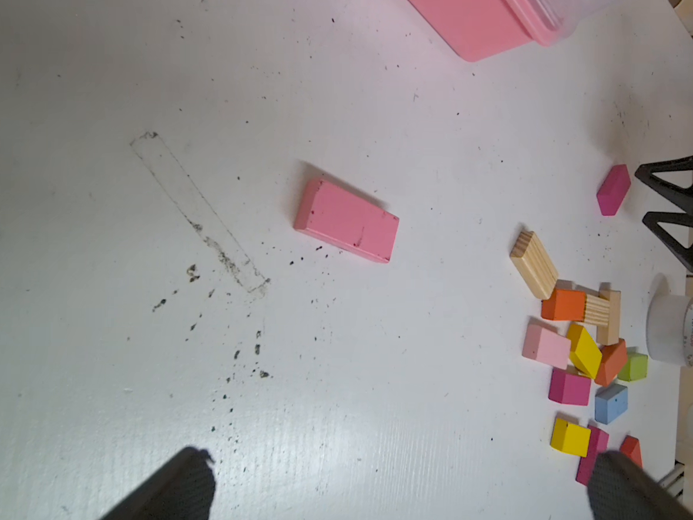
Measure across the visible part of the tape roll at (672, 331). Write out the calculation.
Physical size ≈ 9.4 cm
Edges: (667, 363), (679, 295)
Size in pixels = √((679 - 667)² + (363 - 295)²) = 69 px
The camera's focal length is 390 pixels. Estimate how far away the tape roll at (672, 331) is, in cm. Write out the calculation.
Distance from the camera = focal length · physical size / size in pixels = 390 · 9.4 / 69 = 53.1 cm
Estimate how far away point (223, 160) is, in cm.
19.5
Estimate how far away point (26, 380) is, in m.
0.151
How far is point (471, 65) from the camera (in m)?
0.313
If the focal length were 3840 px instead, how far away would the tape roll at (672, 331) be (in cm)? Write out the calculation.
Distance from the camera = focal length · physical size / size in pixels = 3840 · 9.4 / 69 = 523.1 cm
